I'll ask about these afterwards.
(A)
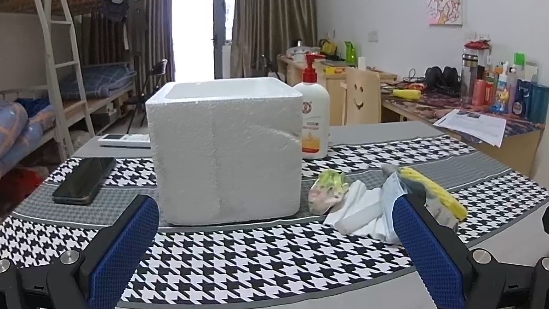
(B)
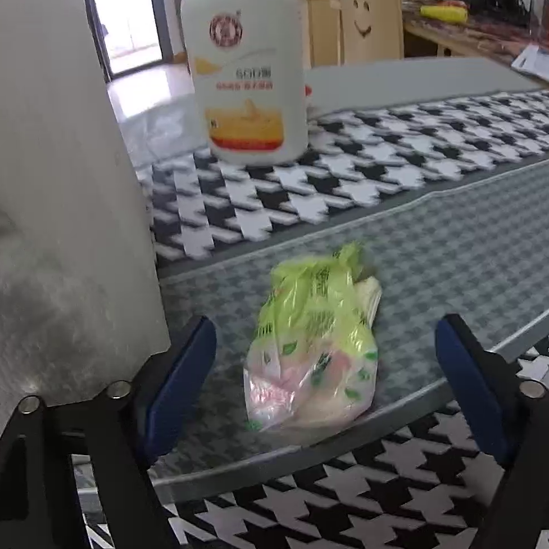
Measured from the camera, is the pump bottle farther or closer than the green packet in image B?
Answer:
farther
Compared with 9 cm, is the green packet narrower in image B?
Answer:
Yes.
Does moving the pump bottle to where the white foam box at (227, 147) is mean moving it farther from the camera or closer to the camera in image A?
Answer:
closer
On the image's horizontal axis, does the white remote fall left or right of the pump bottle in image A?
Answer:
left
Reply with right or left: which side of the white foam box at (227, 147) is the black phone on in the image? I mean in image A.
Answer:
left
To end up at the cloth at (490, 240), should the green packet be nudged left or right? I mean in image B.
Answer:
right
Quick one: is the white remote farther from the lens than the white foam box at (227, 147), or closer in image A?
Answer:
farther
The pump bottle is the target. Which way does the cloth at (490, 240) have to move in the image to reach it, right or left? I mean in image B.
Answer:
left
